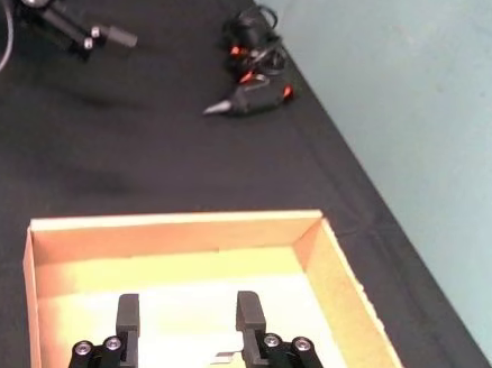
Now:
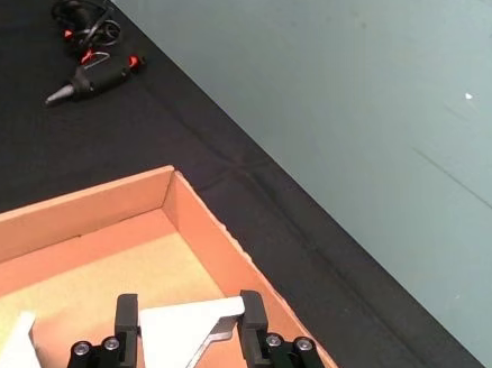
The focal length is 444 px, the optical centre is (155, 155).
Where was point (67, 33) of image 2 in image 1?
[235, 50]
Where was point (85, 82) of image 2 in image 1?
[243, 102]
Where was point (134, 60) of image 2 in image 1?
[287, 90]
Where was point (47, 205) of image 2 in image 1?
[208, 218]
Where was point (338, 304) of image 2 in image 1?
out of view
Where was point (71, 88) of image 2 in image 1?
[228, 104]
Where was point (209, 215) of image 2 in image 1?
[347, 271]
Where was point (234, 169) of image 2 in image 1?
[363, 227]
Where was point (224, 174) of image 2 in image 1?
[353, 229]
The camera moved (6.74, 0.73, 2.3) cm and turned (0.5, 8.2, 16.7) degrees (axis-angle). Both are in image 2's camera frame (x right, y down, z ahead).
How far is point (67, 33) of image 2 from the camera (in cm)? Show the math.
Match in image 1: (235, 50)
Lens distortion: small
Corrected for the turn = (235, 50) rotated by (-0.5, -8.2, -16.7) degrees = (139, 46)
Parallax in x = 139 - 67 = 72 px
Pixels from centre = 139 - 155 = -16 px
Depth = (focal length * move right - pixels from centre * move ahead) / parallax = (444 * 6.74 - (-16) * 2.3) / 72 = (2992.56 - (-36.8)) / 72 = 3029.36 / 72 = 42.1 cm
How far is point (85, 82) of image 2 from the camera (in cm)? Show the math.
Match in image 1: (243, 102)
Lens distortion: small
Corrected for the turn = (243, 102) rotated by (-0.5, -8.2, -16.7) degrees = (161, 93)
Parallax in x = 161 - 85 = 76 px
Pixels from centre = 161 - 155 = 6 px
Depth = (focal length * move right - pixels from centre * move ahead) / parallax = (444 * 6.74 - 6 * 2.3) / 76 = (2992.56 - 13.8) / 76 = 2978.76 / 76 = 39.2 cm
